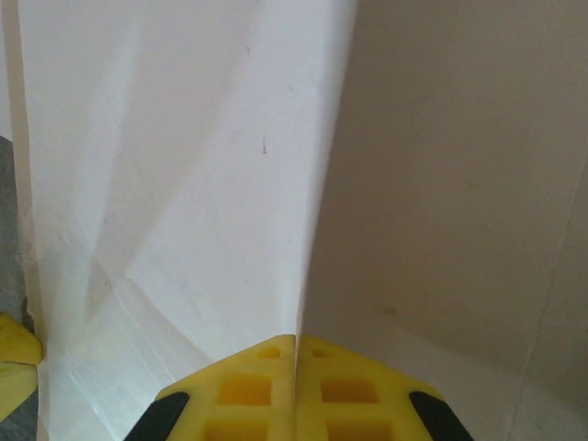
### From where this photo was taken, how far away is the spot at pixel (570, 254)? Round it. Don't use digits.
eight centimetres

### What's the range from the camera to the spot at pixel (377, 185)? Round it. Don't use digits.
ten centimetres

### Of the spot at pixel (178, 276) and the spot at pixel (57, 395), which sits deeper in the scene?
the spot at pixel (57, 395)

### Work out how far the spot at pixel (178, 27) is from the camera's viewpoint. Round it. Don't use digits.
twelve centimetres

### Where along the depth axis is the spot at pixel (542, 240), counting from the camera? Round it. Don't use digits.
eight centimetres

